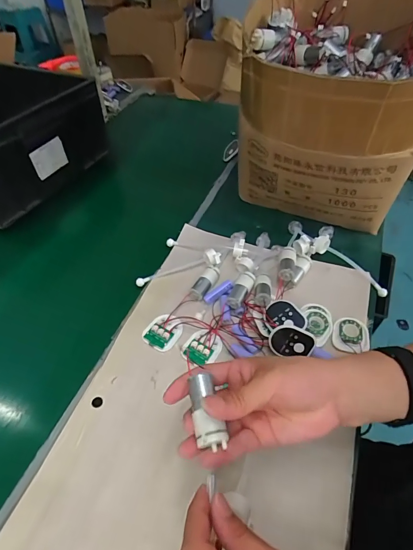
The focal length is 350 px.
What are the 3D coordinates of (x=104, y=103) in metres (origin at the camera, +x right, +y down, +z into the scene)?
(-0.307, -0.515, 1.038)

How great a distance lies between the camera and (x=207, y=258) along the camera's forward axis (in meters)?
0.58

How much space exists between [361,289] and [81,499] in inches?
18.75

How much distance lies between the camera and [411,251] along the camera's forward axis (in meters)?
1.65

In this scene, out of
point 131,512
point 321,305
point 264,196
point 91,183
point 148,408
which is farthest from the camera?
point 91,183

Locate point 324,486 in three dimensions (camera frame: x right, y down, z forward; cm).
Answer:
(13.0, 23.3, 38.1)

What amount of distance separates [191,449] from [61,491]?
18.5 centimetres

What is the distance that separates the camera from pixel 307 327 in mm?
489

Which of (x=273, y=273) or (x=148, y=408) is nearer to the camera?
(x=148, y=408)

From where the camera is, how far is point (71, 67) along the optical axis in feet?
3.91

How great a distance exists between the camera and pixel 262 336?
0.49m

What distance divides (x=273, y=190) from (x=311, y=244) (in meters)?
0.12

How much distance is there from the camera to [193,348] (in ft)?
1.58

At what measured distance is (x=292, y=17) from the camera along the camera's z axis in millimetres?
577

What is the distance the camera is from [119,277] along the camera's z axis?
0.95 meters

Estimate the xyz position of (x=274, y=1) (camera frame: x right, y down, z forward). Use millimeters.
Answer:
(107, -431, 543)

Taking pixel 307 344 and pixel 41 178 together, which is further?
pixel 41 178

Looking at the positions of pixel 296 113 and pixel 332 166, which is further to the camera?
pixel 332 166

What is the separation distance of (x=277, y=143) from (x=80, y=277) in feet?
2.05

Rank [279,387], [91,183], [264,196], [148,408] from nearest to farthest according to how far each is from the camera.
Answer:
[279,387] < [148,408] < [264,196] < [91,183]

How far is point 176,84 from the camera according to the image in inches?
75.81

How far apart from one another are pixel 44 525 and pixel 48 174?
0.62 m

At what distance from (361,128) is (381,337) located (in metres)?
1.23
